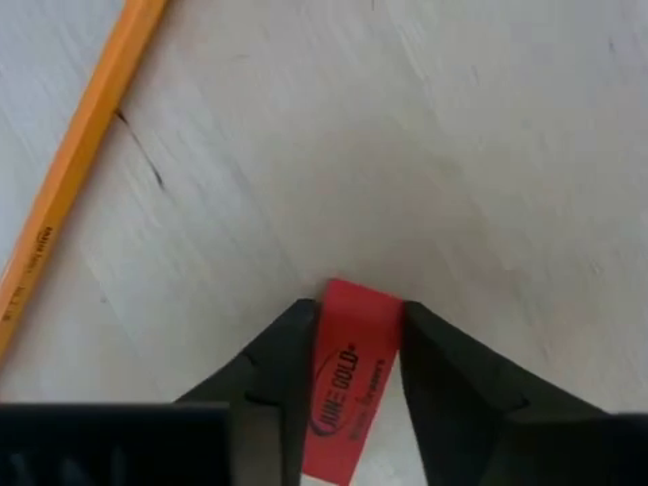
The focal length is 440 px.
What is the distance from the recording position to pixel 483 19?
3.42 inches

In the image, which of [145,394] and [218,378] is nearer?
[218,378]

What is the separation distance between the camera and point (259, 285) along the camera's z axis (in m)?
0.097

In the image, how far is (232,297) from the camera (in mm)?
98

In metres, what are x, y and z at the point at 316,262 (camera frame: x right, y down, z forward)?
(-0.002, 0.004, 0.096)

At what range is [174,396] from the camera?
0.102 m

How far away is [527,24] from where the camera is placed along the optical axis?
0.285ft

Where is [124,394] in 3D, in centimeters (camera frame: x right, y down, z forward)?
(-4.7, 3.6, 10.3)

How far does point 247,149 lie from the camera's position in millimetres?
92

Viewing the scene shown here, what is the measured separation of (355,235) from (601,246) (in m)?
0.053

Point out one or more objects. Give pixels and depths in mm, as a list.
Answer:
- red eraser (348, 371): 95 mm

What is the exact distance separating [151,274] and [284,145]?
0.136ft

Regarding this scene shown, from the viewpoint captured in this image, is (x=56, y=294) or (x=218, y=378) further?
(x=56, y=294)

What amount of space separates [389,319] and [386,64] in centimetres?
5.3

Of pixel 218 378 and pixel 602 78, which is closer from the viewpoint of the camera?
pixel 218 378

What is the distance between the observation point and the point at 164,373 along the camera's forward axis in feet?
0.333

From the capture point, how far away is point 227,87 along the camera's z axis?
0.297ft

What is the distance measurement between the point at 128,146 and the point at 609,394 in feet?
0.396
